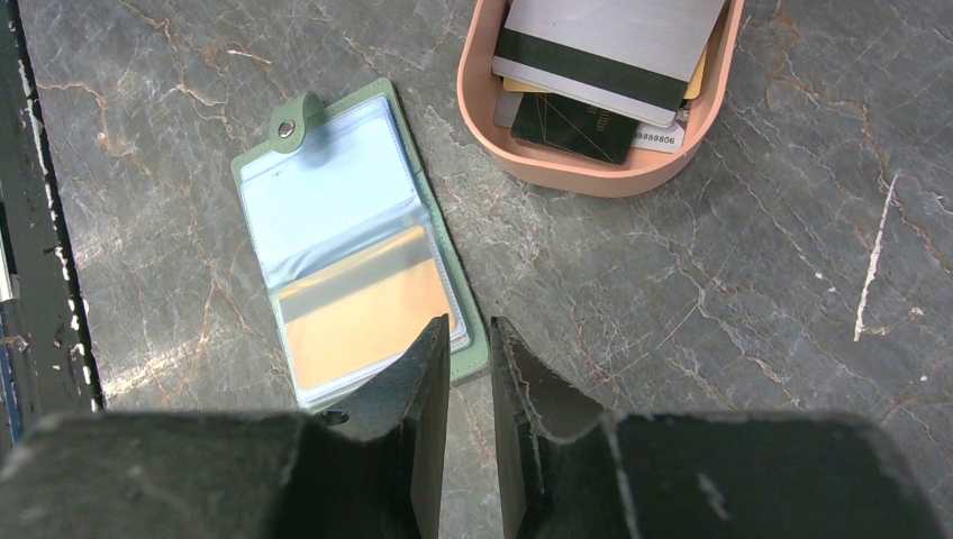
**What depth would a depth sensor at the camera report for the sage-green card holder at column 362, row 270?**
9.4 inches

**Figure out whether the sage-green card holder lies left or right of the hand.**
Left

